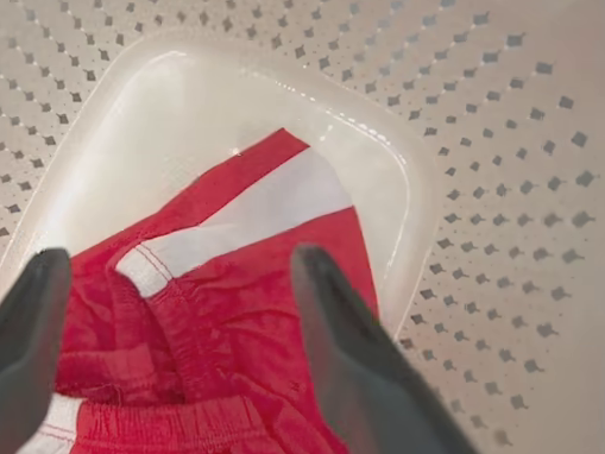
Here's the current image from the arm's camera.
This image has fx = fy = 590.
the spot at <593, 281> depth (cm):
17.2
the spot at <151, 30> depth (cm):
27.2
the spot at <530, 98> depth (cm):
20.8
